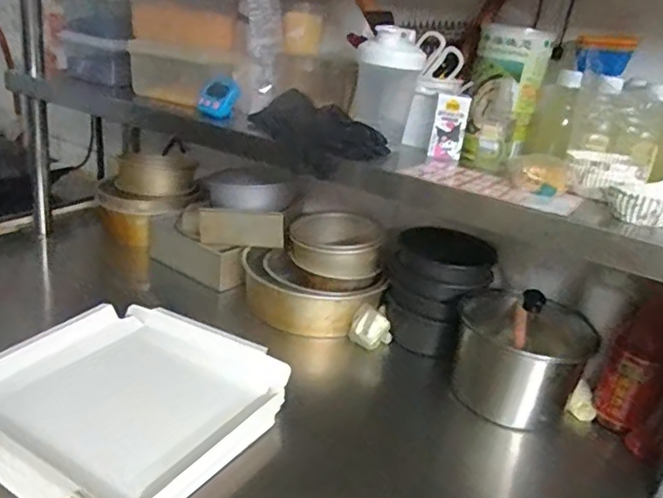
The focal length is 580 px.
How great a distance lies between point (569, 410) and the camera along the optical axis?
81.8 cm

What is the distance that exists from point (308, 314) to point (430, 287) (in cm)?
19.8

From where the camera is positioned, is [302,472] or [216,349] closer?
[216,349]

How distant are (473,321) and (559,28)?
1.455ft

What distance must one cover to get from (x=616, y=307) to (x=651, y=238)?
0.242m

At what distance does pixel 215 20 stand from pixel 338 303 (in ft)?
1.611

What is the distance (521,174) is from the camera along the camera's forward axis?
2.298 feet

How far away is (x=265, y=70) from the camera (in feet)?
2.972

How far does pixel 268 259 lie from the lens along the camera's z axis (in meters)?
1.045

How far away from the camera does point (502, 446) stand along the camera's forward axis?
32.40 inches

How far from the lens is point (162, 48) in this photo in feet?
3.032

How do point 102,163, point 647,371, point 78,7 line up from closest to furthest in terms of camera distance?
point 647,371, point 78,7, point 102,163

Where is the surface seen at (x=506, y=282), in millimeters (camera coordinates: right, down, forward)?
(271, 51, 897)

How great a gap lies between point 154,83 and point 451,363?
0.650 m

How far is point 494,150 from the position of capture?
31.57 inches

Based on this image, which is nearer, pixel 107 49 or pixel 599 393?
pixel 599 393

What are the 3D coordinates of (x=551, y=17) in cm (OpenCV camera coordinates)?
(31.7, -33.4, 83.0)

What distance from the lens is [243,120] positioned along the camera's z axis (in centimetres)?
88.6

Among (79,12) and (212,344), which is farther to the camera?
(79,12)

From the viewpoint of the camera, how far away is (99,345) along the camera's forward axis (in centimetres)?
79.1

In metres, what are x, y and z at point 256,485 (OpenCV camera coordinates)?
(-0.122, 0.387, 0.945)

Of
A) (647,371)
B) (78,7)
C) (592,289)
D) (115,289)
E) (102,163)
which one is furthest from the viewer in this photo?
(102,163)

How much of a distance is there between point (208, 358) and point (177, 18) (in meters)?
0.535
